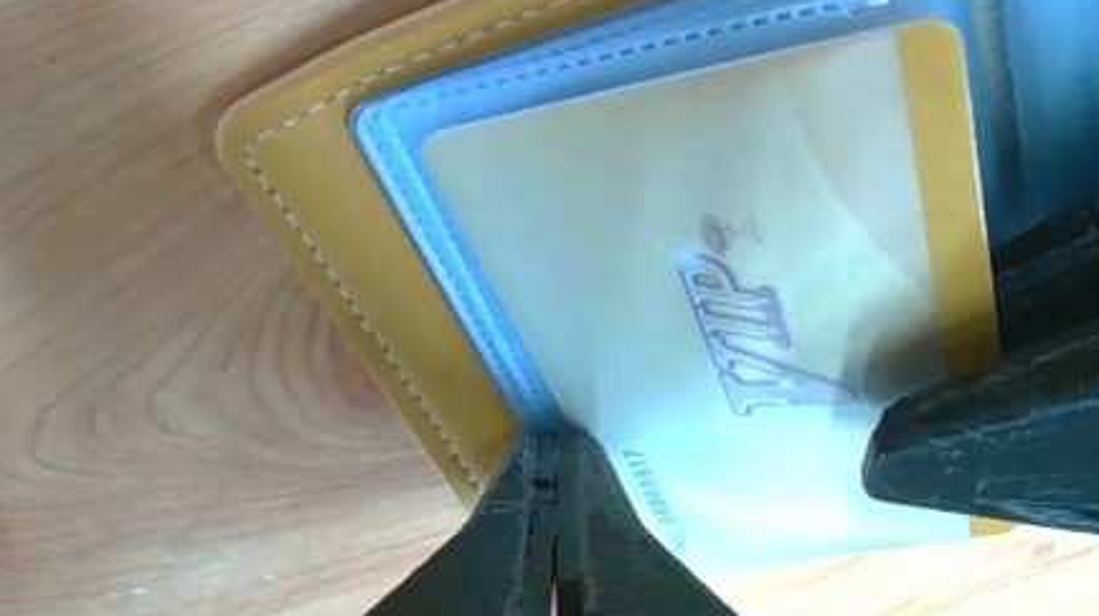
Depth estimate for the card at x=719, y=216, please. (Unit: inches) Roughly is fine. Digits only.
5
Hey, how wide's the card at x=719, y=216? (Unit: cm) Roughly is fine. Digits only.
5
